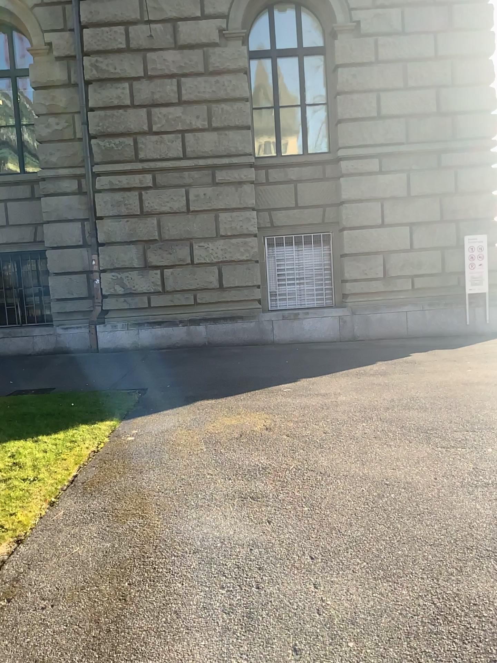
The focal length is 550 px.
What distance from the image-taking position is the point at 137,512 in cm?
333

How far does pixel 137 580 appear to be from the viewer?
2604mm

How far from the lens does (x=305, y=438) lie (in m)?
4.68

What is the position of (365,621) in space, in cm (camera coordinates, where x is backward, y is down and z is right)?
(-224, 121, 48)

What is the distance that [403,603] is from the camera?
234 cm

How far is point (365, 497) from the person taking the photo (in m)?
3.39

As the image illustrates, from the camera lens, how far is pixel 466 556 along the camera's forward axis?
267 centimetres

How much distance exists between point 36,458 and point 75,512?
117 centimetres

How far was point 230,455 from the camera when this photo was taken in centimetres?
432

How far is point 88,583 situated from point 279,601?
920mm

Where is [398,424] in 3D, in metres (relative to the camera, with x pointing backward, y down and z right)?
(-4.84, 0.89, 1.33)

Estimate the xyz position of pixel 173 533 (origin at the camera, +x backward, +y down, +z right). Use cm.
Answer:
(-304, 116, -41)

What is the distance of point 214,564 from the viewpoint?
8.85ft

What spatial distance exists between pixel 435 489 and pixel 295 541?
109cm

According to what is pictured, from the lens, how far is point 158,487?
373 cm
